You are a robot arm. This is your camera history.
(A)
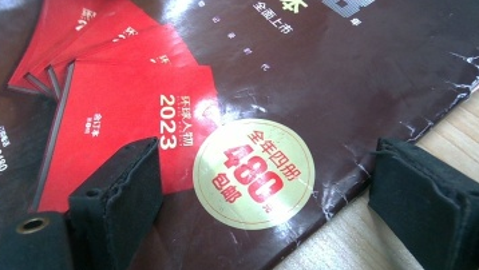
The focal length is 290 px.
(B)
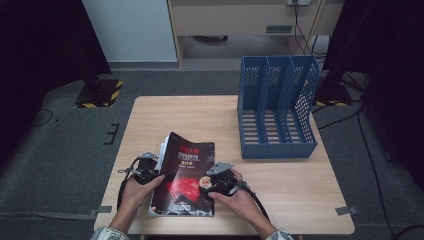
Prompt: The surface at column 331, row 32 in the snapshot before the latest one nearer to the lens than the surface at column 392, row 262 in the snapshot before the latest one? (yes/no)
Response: no

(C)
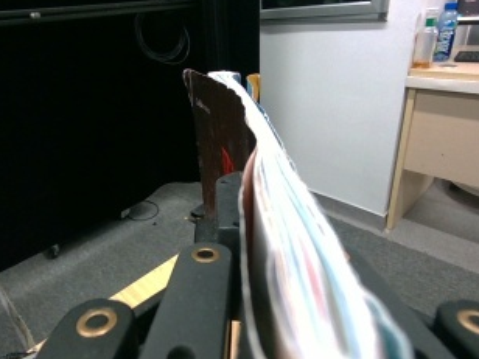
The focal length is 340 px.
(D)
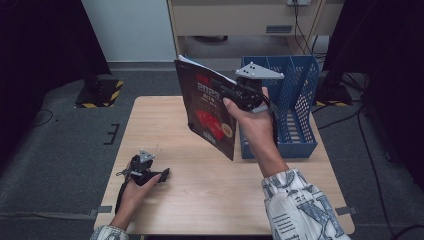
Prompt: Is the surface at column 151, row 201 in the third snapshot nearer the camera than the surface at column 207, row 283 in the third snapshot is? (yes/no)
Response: no

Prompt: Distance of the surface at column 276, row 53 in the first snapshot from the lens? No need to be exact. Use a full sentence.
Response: Looking through the camera, the surface at column 276, row 53 in the first snapshot is about 5 inches away.

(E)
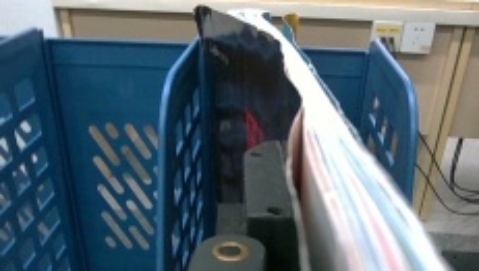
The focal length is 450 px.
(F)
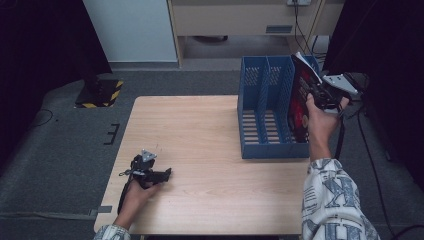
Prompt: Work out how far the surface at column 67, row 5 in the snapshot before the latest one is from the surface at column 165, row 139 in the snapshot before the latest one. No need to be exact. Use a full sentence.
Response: The estimated distance from the surface at column 165, row 139 in the snapshot before the latest one to the surface at column 67, row 5 in the snapshot before the latest one is 52 inches.

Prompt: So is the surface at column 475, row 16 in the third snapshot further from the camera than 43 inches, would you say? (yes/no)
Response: yes

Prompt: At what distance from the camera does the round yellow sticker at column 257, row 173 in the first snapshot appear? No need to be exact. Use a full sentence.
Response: Measured from the camera, the round yellow sticker at column 257, row 173 in the first snapshot is 4 inches away.

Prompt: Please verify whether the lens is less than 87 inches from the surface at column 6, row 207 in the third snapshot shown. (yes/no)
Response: yes

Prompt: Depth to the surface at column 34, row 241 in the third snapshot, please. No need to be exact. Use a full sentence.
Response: Along the camera's viewing axis, the surface at column 34, row 241 in the third snapshot is 54 inches out.

